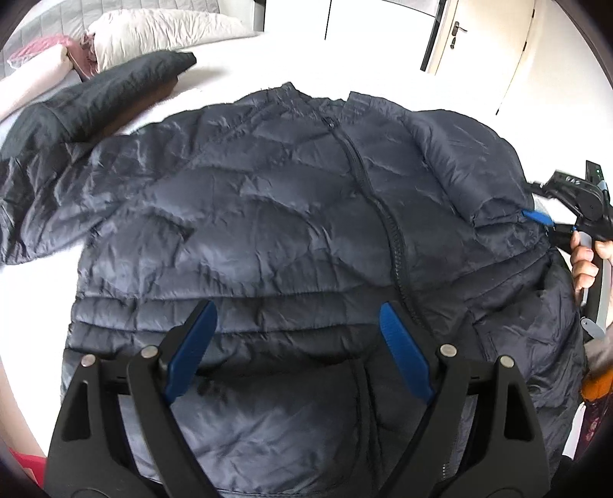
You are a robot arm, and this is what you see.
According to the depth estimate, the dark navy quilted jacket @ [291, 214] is 18.2 cm from the camera.
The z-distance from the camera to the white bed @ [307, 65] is 63.1 cm.
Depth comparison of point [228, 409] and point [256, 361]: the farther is point [256, 361].
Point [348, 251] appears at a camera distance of 17.5 cm.
